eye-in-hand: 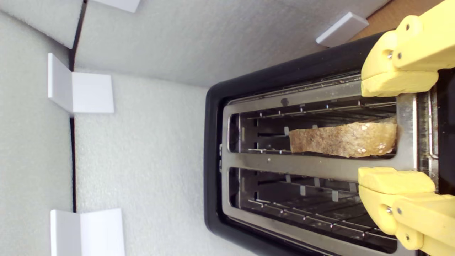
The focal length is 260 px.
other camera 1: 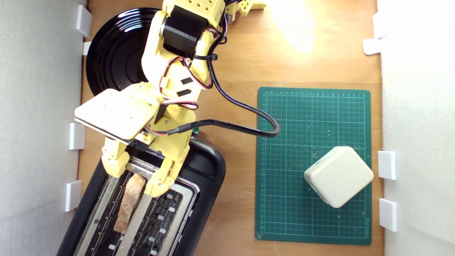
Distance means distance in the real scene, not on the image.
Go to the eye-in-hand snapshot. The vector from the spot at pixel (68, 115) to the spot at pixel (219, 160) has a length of ten inches.
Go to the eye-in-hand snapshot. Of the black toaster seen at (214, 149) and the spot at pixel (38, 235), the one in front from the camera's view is the spot at pixel (38, 235).
